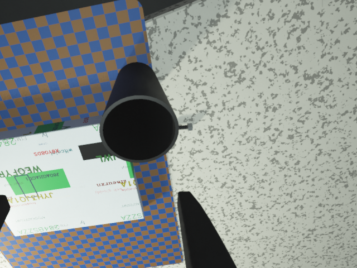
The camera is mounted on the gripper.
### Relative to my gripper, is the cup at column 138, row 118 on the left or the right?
Right

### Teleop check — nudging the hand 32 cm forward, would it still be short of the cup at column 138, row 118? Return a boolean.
False

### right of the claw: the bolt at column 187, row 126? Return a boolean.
True

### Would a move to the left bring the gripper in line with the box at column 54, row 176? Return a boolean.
True

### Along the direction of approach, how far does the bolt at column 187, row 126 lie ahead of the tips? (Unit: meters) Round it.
~0.22 m

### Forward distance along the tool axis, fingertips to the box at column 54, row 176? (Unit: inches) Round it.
~8 in

